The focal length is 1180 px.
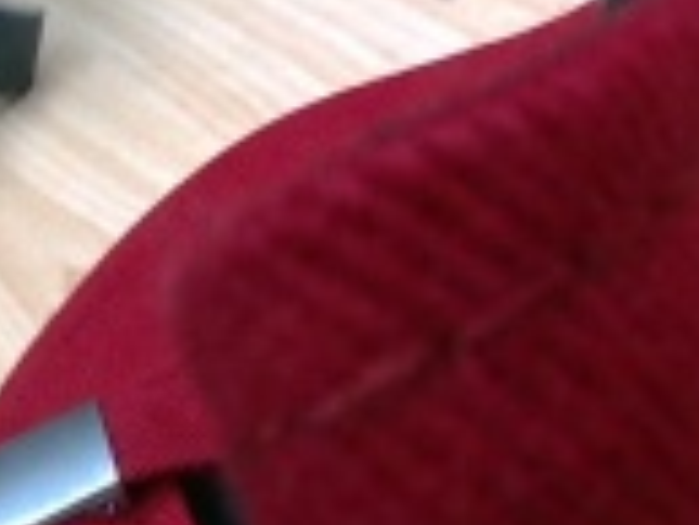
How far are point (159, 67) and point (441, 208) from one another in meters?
0.277

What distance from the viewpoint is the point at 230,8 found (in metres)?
0.326

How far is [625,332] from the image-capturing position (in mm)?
55

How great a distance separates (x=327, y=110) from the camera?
0.267m

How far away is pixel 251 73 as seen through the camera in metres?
0.302

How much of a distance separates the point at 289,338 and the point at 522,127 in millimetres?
14

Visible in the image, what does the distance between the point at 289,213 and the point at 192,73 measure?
26.5 cm

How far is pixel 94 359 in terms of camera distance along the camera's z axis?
23.1 centimetres

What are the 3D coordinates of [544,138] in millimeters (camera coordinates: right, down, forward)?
(9, -6, 55)

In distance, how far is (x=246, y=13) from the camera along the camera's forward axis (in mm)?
321

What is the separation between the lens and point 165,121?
30.5cm

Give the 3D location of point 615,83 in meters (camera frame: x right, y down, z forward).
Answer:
(0.013, -0.009, 0.056)

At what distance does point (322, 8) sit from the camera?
1.012 ft

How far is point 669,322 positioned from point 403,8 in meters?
0.247

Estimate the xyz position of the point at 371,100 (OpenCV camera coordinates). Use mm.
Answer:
(6, -35, 265)

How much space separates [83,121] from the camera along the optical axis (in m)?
0.320
